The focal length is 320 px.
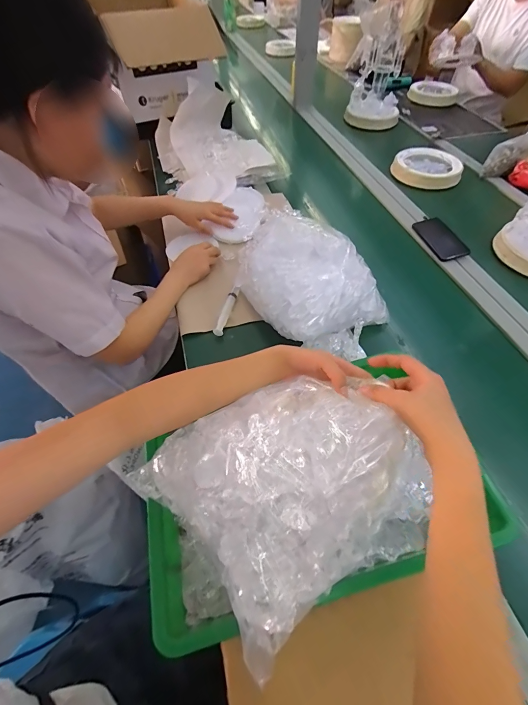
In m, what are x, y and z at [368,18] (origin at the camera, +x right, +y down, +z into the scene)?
(0.522, -1.674, 1.594)

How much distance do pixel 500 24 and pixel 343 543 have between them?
2.262 metres

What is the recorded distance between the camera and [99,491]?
818 mm

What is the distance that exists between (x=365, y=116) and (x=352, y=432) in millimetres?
1403

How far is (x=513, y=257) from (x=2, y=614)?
155.2cm

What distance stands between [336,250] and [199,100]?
813 millimetres

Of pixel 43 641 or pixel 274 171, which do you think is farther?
pixel 274 171

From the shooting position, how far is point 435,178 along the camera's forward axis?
0.985 metres

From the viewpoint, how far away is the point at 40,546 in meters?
0.812

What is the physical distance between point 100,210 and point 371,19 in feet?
5.947

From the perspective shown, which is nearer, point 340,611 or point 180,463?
point 180,463

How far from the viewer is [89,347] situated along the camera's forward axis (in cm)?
51.5

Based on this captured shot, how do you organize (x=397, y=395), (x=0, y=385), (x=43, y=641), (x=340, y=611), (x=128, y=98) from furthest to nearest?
(x=0, y=385) > (x=128, y=98) > (x=43, y=641) > (x=340, y=611) > (x=397, y=395)

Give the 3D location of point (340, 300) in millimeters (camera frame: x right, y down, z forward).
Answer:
(135, -91, 559)

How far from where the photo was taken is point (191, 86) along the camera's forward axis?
0.968 meters

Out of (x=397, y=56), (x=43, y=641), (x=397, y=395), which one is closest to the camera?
(x=397, y=395)

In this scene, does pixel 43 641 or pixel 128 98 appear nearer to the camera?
pixel 43 641

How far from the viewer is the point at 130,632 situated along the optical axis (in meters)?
0.481

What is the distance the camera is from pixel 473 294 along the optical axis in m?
0.803

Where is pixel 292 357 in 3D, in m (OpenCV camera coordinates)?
(0.037, 0.006, 0.414)

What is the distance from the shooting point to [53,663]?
1.410 ft

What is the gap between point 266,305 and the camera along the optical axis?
59.4 cm

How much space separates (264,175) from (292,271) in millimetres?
546
